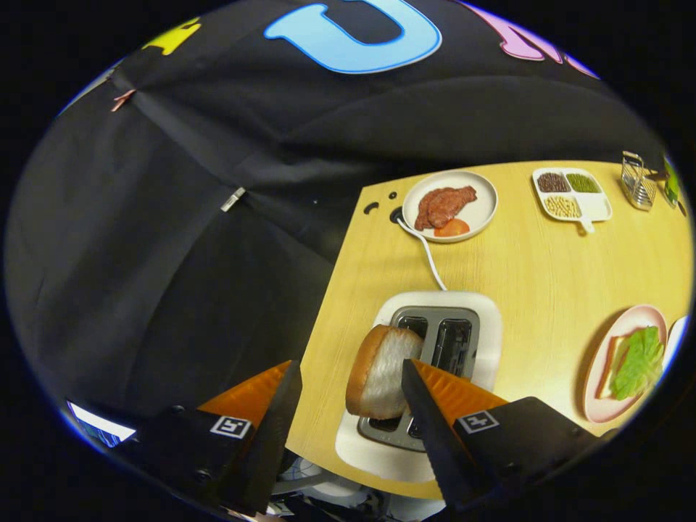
- depth separation the surface at (507, 211) to the surface at (272, 173): 312 millimetres
- farther one between the surface at (483, 350) and the surface at (289, 141): the surface at (289, 141)
- front-most of the surface at (503, 179), the surface at (428, 181): the surface at (503, 179)
- distance the surface at (428, 181) to the surface at (214, 348): 786 millimetres
- camera range to the surface at (214, 348): 583 millimetres
